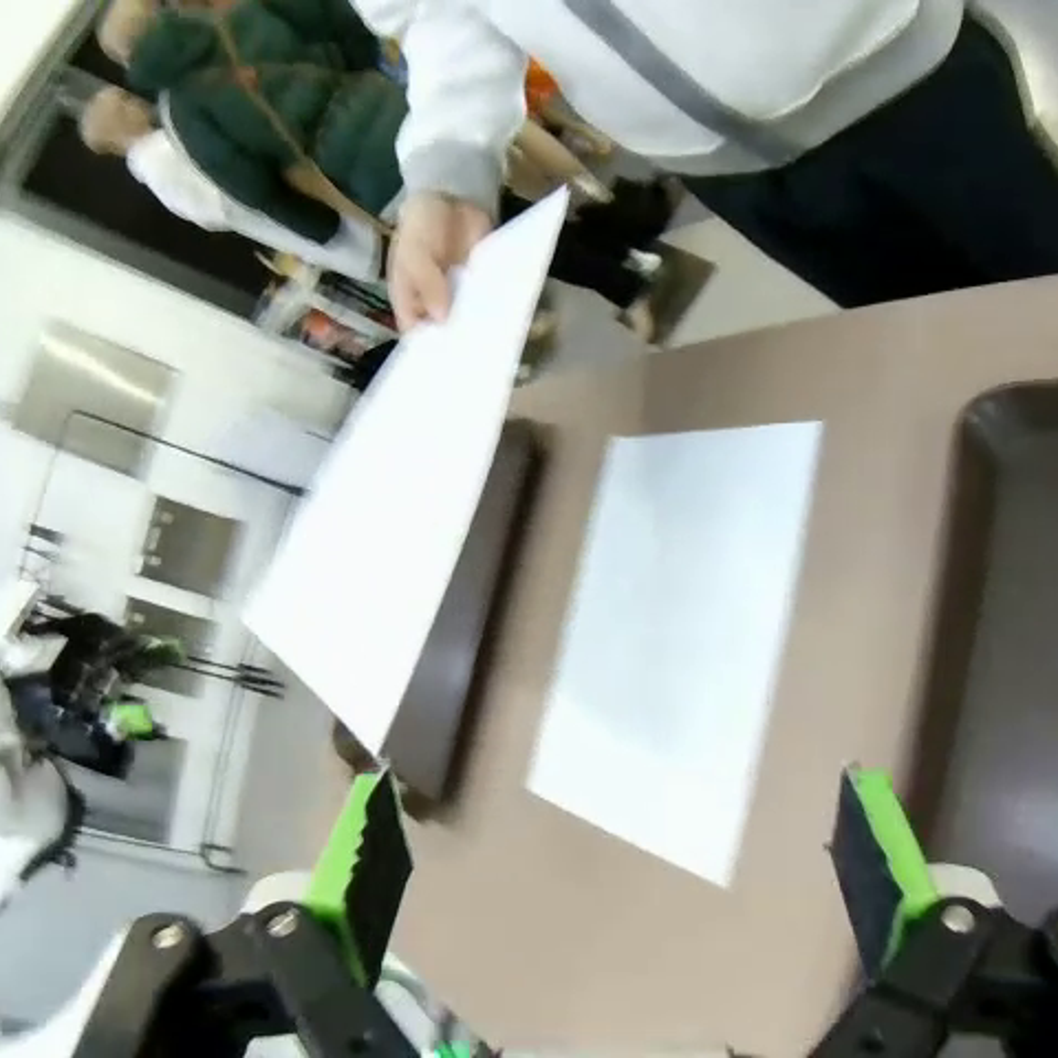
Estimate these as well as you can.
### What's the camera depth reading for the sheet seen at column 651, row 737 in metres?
0.530 m

